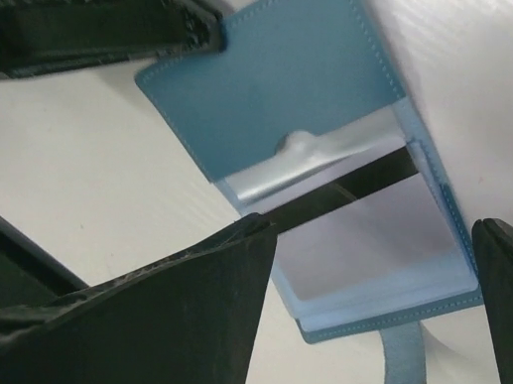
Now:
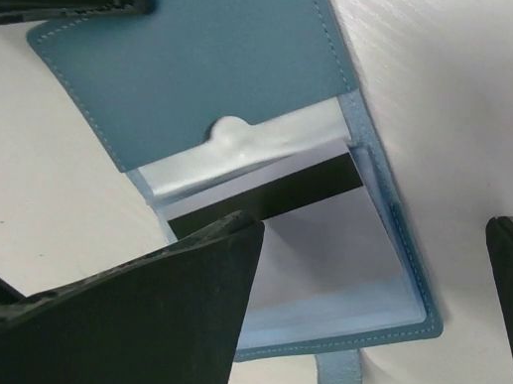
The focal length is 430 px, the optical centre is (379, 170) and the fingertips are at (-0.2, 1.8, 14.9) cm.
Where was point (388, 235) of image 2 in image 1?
[442, 213]
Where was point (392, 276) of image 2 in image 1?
[446, 250]
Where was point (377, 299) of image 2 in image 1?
[434, 272]
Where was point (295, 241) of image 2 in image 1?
[357, 227]
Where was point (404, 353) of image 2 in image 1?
[461, 324]
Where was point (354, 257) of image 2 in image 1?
[412, 236]
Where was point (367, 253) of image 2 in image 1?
[423, 231]
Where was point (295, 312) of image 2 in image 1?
[361, 291]
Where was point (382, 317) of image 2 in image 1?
[438, 289]
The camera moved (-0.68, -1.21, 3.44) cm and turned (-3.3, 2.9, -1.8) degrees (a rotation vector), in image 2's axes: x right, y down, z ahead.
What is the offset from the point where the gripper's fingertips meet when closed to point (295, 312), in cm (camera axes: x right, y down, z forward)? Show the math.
In image 1: (361, 291)
Lens distortion: small
Without the rotation = (361, 291) rotated by (3.3, -2.9, 1.8) degrees = (336, 264)
Parallax in y = 264 - 312 = -48 px
Pixels from centre = 264 - 170 = 94 px
Depth = (focal length × move down - pixels from centre × move ahead) / parallax = (430 × (-1.21) - 94 × 3.44) / (-48) = (-520.3 - 323.36) / (-48) = -843.66 / (-48) = 17.6 cm
Right of the camera = (x - centre x) × depth / focal length = (295 - 379) × 17.6 / 430 = -3.4 cm
Down from the camera = (y - centre y) × depth / focal length = (312 - 170) × 17.6 / 430 = 5.8 cm
From the fingertips = (right, down, depth) - fingertips = (-3.4, 5.8, 17.6) - (-0.2, 1.8, 14.9) = (-3.2, 4.0, 2.7) cm
If I closed now, would that point be between the fingertips? no
